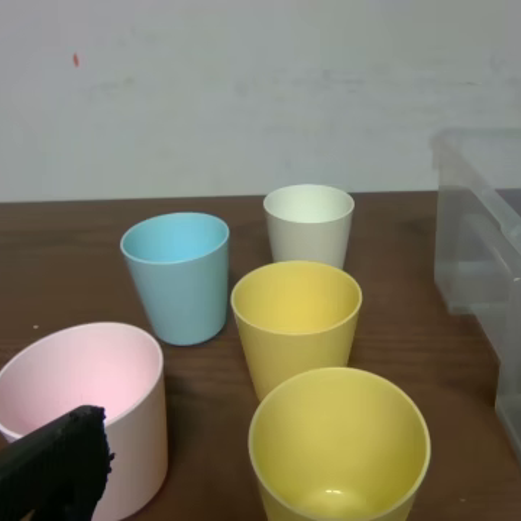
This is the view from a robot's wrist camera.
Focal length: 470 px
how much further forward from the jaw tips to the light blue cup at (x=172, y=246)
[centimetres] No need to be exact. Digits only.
26

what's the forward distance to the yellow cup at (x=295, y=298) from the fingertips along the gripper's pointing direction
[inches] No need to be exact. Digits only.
8

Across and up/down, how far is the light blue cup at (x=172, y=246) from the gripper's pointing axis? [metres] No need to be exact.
left 0.12, then down 0.08

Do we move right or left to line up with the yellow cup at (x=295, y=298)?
left

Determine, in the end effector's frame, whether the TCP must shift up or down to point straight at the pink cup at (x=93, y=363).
down

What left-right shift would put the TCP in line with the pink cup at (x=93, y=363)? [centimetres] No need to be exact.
left 13

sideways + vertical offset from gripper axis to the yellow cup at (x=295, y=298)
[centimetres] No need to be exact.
left 2, then down 9

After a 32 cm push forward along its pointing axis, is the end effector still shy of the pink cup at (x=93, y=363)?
No.

